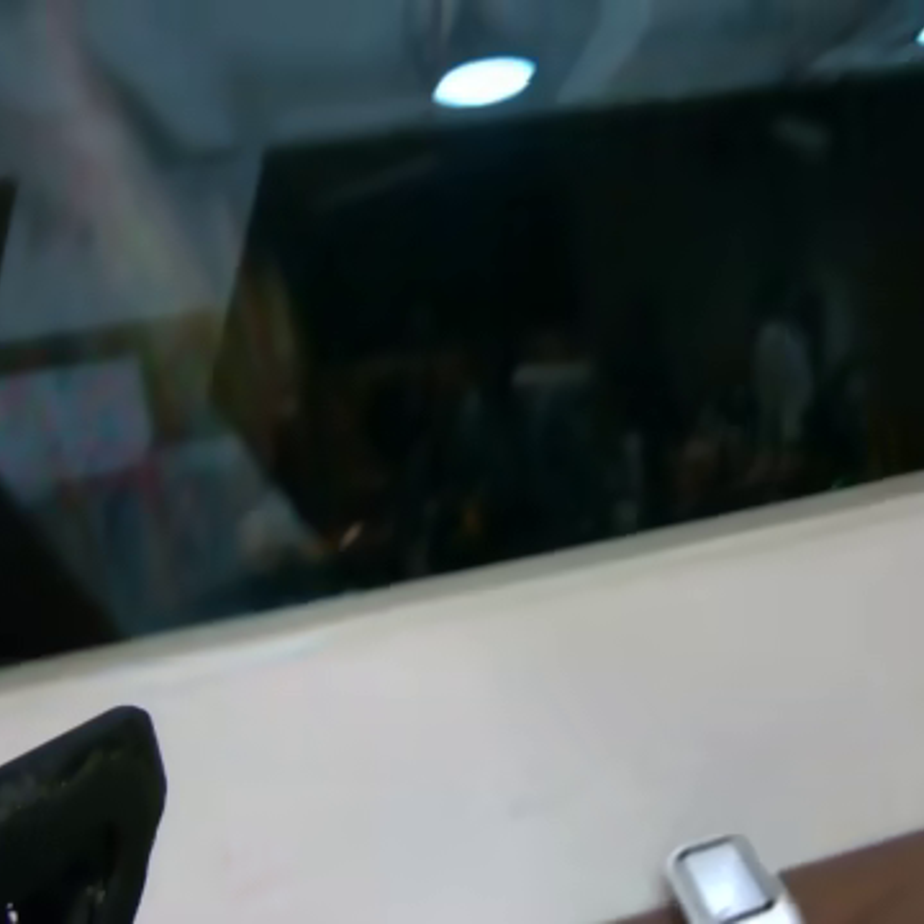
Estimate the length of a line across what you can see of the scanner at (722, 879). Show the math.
Real size ≈ 10.1 cm
Opposite edges: (668, 879), (778, 879)
Apparent size = 778 - 668 = 110 px
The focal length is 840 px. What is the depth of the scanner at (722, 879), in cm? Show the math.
Depth = focal length × real size / apparent size = 840 × 10.1 / 110 = 77.1 cm
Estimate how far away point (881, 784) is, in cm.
88.3
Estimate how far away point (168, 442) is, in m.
0.76
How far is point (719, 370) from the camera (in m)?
0.86
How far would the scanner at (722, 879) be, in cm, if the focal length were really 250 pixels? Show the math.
Depth = focal length × real size / apparent size = 250 × 10.1 / 110 = 23.0 cm
